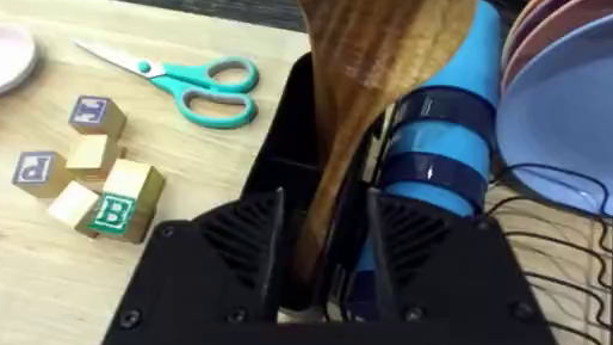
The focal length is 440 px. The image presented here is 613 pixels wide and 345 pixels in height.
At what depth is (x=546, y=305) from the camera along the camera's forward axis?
0.323 metres

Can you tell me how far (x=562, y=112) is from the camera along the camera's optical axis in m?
0.298

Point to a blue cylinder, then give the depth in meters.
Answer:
[441, 130], 0.284 meters

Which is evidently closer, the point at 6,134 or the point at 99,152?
the point at 99,152

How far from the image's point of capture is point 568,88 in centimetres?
28.3

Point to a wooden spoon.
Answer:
(382,34)

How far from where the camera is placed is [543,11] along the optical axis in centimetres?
26.8

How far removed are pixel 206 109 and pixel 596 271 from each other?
353 millimetres

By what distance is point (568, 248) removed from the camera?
1.109 feet

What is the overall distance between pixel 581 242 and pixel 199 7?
1.623 meters

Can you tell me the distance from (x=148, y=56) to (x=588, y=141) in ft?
1.298

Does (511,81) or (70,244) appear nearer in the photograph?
(511,81)

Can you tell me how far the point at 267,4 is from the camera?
1655 mm

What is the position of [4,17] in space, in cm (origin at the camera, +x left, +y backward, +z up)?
(32.4, -47.3, 16.7)

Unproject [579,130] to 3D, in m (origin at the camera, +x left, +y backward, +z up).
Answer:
(-0.194, -0.303, 0.030)

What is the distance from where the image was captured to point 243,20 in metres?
1.629

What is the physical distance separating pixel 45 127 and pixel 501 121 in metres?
0.395

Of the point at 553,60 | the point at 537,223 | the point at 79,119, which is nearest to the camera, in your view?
the point at 553,60

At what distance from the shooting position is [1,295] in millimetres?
351
